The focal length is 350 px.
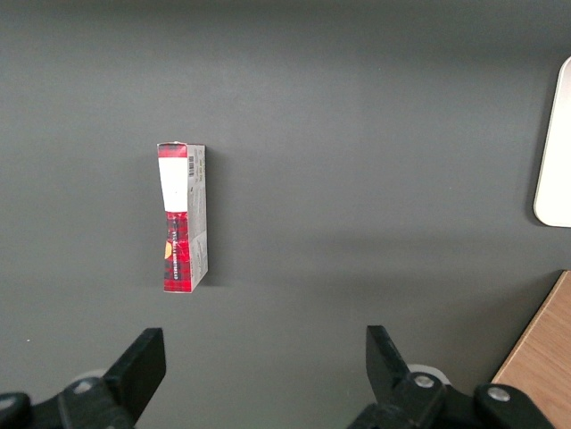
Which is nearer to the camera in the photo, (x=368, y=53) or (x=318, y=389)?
(x=368, y=53)

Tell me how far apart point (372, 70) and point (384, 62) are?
2.0 centimetres

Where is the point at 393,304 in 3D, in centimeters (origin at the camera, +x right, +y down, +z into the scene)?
(17.5, 14.2, 57.6)

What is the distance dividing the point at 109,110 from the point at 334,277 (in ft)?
1.417

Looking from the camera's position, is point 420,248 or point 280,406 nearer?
point 420,248

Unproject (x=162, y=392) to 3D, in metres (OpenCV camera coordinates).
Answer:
(-0.232, 0.321, 0.636)

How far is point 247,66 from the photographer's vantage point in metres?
0.502

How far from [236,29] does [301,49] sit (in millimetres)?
96

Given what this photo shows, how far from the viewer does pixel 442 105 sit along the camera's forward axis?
510 millimetres

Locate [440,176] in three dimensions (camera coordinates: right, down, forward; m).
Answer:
(0.235, -0.066, 0.532)

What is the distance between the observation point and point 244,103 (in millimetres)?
512

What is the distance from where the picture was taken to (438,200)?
0.540 m

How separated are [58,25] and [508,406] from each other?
64.4 centimetres

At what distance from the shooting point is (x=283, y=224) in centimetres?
55.1

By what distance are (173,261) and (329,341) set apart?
0.297 metres

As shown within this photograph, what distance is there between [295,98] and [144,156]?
0.246 metres

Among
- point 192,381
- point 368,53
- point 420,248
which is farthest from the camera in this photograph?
point 192,381

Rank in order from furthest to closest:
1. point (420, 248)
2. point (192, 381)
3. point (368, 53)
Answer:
point (192, 381) > point (420, 248) > point (368, 53)

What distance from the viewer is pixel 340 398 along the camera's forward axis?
0.615 m

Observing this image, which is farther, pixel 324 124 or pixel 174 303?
pixel 174 303

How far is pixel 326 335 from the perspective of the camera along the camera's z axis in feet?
1.928

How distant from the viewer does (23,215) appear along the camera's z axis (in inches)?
21.56

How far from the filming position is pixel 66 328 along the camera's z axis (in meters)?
0.587
